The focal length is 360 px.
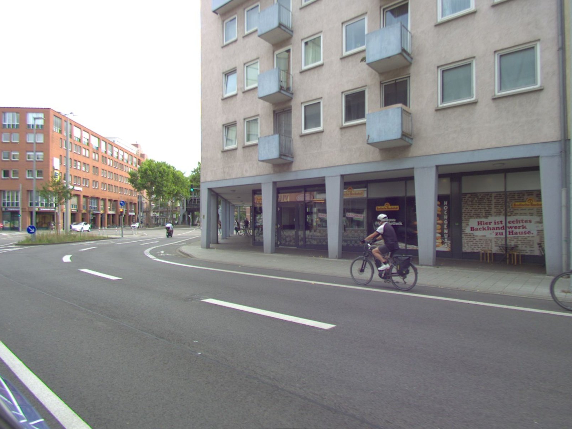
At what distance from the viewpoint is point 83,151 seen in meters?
79.7

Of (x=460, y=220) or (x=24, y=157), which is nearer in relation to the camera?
(x=460, y=220)

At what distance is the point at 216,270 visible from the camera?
11.8 m

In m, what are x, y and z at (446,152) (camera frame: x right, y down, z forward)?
(5.35, -1.99, 11.78)

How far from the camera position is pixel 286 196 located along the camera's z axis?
23353 mm

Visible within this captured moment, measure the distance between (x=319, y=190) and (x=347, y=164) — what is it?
771cm

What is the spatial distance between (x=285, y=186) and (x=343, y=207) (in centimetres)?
609

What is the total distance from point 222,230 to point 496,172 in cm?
2326

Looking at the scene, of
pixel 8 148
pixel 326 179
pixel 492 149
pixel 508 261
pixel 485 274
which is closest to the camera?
pixel 485 274

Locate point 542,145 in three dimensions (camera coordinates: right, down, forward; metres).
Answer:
(7.32, -1.92, 10.08)

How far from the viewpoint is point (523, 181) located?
12.9 m

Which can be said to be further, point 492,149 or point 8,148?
point 8,148

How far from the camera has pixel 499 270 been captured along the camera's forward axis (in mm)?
10849

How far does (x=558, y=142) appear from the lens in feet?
32.2

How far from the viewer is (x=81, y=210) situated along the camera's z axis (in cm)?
7834

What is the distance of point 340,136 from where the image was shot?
14501mm

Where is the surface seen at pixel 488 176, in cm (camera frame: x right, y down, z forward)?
(779, -142, 1364)

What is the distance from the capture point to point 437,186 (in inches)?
474

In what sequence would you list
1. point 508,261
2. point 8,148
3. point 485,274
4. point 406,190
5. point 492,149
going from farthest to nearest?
point 8,148 → point 406,190 → point 508,261 → point 492,149 → point 485,274

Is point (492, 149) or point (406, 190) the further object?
point (406, 190)

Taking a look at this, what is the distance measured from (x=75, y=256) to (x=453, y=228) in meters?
16.2

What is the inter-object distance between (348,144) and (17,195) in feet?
265

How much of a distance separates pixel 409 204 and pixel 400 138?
4.49m
